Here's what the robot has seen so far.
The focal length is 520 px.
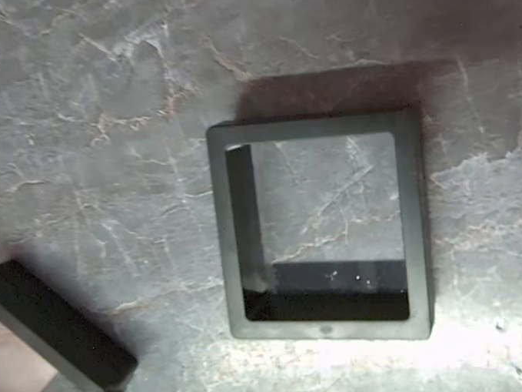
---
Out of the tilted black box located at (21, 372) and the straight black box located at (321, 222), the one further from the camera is the tilted black box.
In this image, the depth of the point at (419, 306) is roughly 6.7 inches.
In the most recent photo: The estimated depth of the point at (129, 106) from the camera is 8.3 inches.
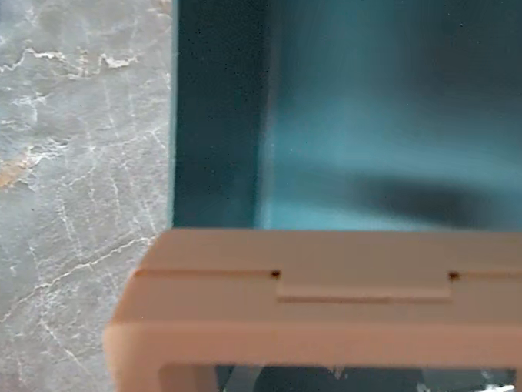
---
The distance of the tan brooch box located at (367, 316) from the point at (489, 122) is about 4.5 inches.
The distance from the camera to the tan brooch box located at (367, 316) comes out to 2.6 inches.
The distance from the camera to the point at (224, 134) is 6.2 inches.
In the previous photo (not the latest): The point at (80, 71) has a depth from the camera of 8.5 inches.
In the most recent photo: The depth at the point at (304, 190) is 7.1 inches.
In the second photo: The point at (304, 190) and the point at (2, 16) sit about 5.7 inches from each other.
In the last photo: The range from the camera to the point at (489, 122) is 6.1 inches.
